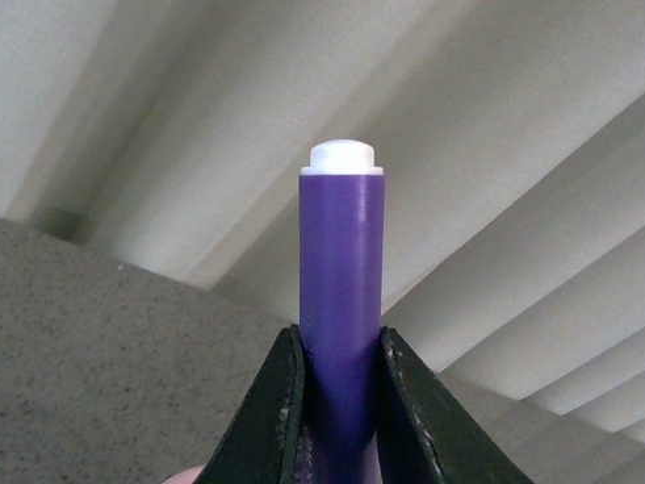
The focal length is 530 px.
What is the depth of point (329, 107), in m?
0.30
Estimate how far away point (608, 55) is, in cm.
32.6
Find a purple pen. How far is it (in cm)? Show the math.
Pixel: (340, 188)
Edges: (302, 343), (375, 343)
Span in pixels = 375 − 302 = 73 px
Physical span ≈ 1.2 cm
Distance = focal length × physical span / span in pixels = 530 × 1.2 / 73 = 8.7 cm
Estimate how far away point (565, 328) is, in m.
0.55
